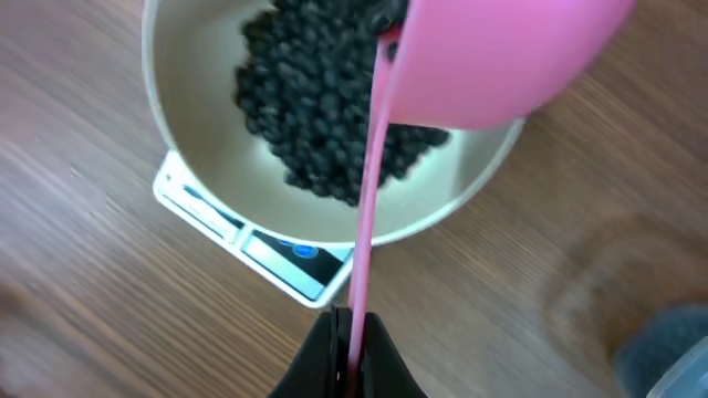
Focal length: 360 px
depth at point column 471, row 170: 16 cm
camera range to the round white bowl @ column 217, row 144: 19 cm
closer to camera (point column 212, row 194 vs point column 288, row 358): Point column 212, row 194
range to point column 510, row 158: 25 cm
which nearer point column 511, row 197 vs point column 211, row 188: Point column 211, row 188
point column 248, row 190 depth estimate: 19 cm
